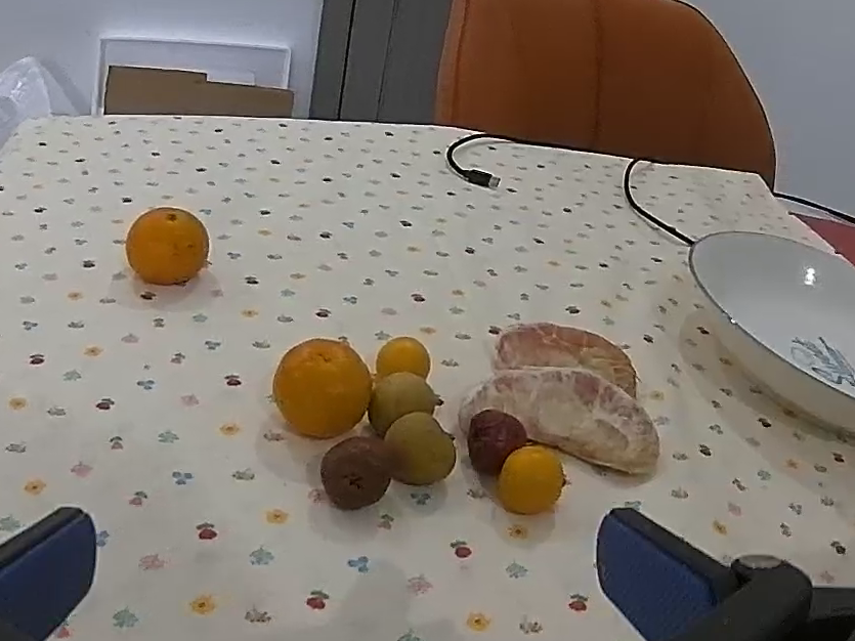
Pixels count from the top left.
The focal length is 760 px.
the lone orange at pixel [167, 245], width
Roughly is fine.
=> about 4 centimetres
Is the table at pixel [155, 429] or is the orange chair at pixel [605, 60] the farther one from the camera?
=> the orange chair
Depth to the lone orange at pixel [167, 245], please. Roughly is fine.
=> about 37 centimetres
